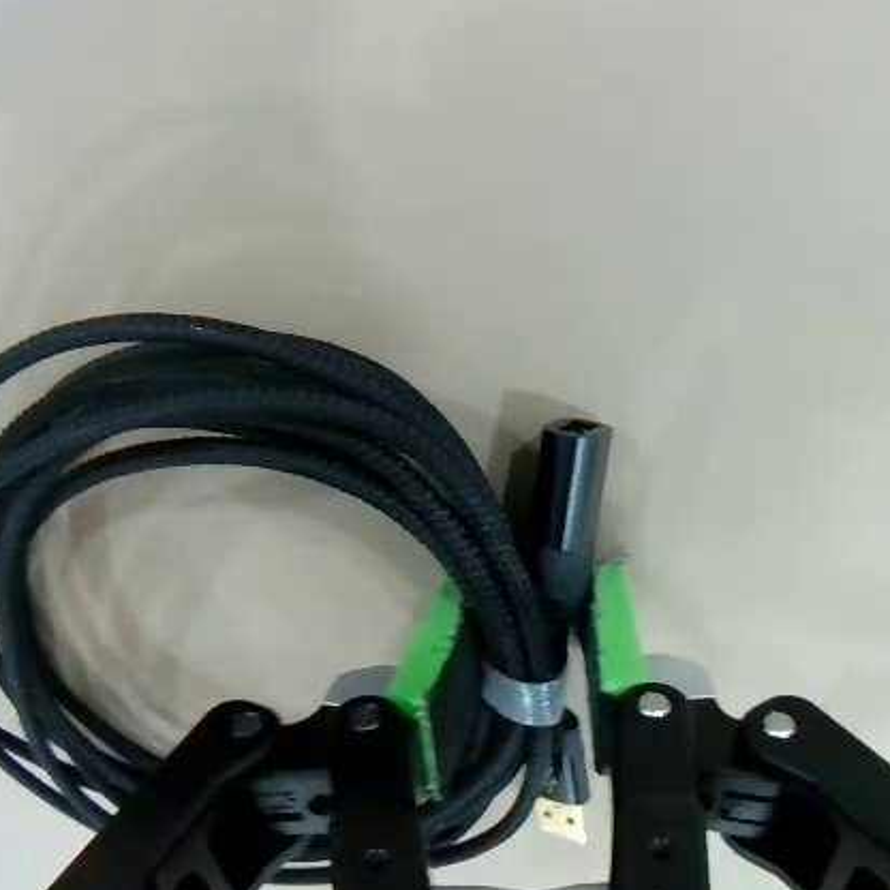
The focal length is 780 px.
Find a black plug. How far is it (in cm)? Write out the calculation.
Position in the image: (570, 482)
Opposite edges: (554, 602), (577, 419)
Apparent size = √((577 − 554)² + (602 − 419)²) = 184 px
True size ≈ 3.4 cm
Distance = focal length × true size ÷ apparent size = 780 × 3.4 ÷ 184 = 14.4 cm
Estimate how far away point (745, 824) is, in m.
0.10
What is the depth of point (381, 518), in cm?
14.5
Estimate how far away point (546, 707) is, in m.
0.14
